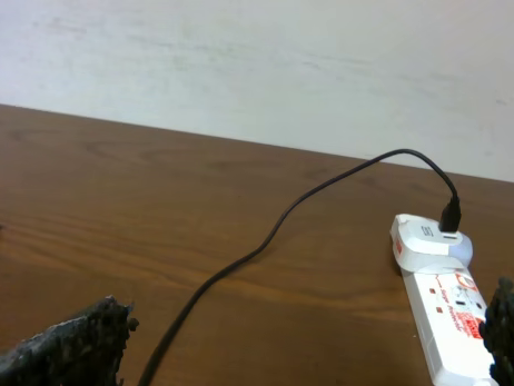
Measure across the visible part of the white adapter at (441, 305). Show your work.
Actual size ≈ 6.0 cm
Edges: (413, 312), (480, 297)
Apparent size = sqrt((480 - 413)^2 + (312 - 297)^2) = 69 px
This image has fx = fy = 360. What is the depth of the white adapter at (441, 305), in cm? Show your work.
Distance from the camera = focal length * actual size / apparent size = 360 * 6.0 / 69 = 31.3 cm
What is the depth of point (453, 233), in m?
0.345
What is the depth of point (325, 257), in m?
0.380
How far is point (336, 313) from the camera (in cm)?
31.7
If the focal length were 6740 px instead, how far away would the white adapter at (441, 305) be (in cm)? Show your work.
Distance from the camera = focal length * actual size / apparent size = 6740 * 6.0 / 69 = 586.1 cm
